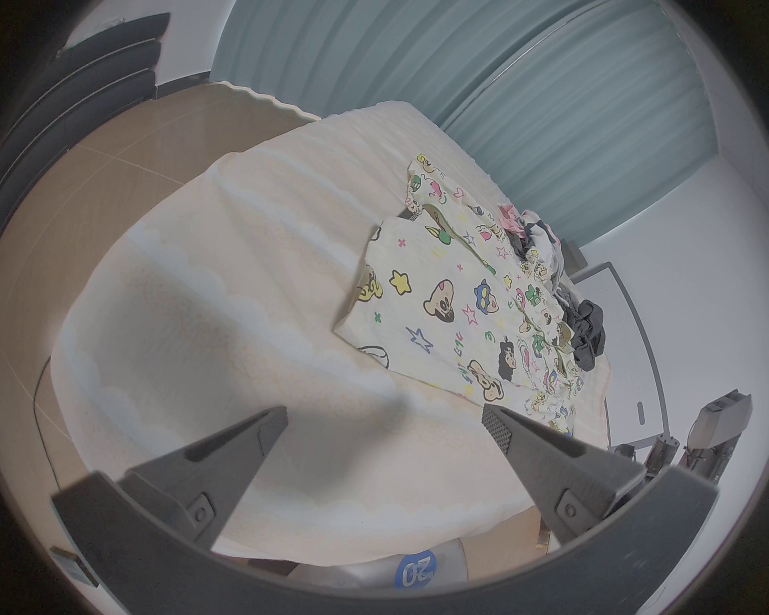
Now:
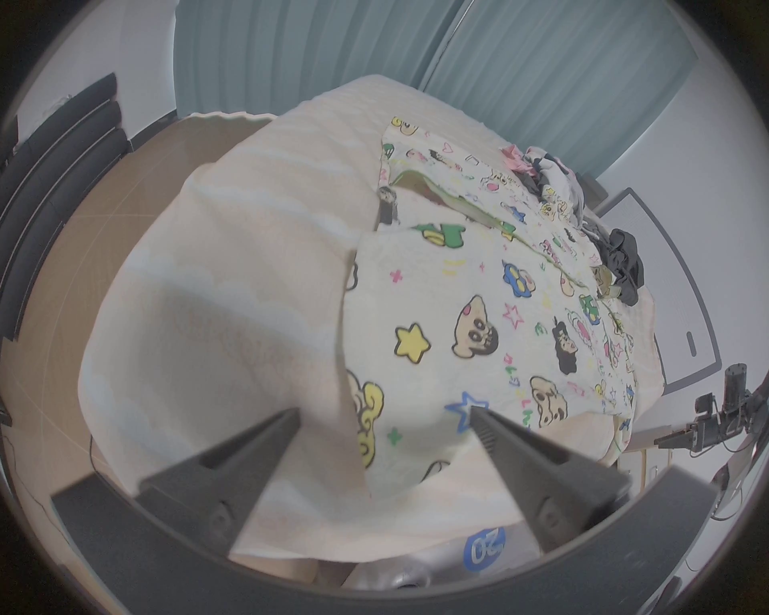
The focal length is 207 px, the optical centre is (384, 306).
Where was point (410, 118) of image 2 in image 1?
[429, 158]
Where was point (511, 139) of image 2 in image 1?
[511, 194]
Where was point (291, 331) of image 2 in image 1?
[294, 354]
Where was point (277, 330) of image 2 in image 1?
[281, 351]
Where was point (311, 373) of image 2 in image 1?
[306, 395]
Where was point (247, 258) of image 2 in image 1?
[262, 274]
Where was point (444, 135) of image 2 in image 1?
[456, 180]
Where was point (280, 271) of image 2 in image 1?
[291, 295]
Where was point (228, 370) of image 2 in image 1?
[231, 380]
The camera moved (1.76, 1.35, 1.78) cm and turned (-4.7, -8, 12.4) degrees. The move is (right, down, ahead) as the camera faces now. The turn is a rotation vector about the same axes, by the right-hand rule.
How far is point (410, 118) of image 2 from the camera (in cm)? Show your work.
Match in image 1: (429, 158)
Lens distortion: too large to triangulate
Estimated depth ≈ 36.9 cm
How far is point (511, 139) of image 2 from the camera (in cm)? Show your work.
Match in image 1: (511, 194)
Lens distortion: too large to triangulate
Estimated depth ≈ 105.6 cm
